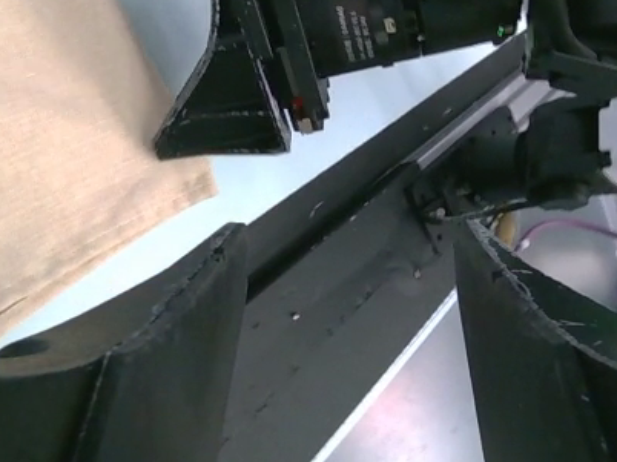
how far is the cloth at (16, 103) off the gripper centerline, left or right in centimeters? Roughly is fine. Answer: 17 left
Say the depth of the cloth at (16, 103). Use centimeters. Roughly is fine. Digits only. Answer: 30
